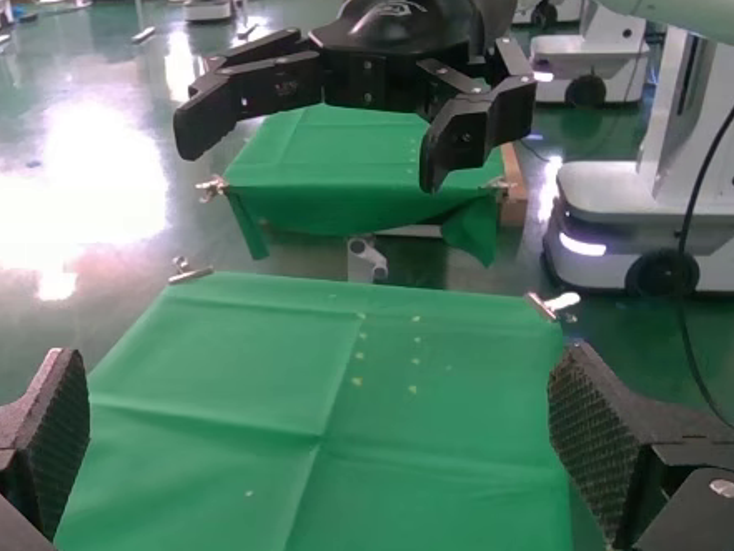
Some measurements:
At what distance from the camera does point (511, 252) appear? Report lengths in m. Reply in plain English. It's roughly 2.70 m from the lens.
Compared with point (711, 195), is point (177, 325) farther from the camera? (Y/N) N
How far apart, point to point, are point (511, 252) and point (508, 322)? Report lengths in m. Reply in plain English. Looks like 1.68 m.
Which is closer to where the photo was taken from, point (508, 322) or point (561, 187)? Reply in plain English. Closer: point (508, 322)
Work out how far point (466, 208) is from the camera's viewpoint. Report lengths in m. Reply in plain English. Its depth is about 1.54 m.
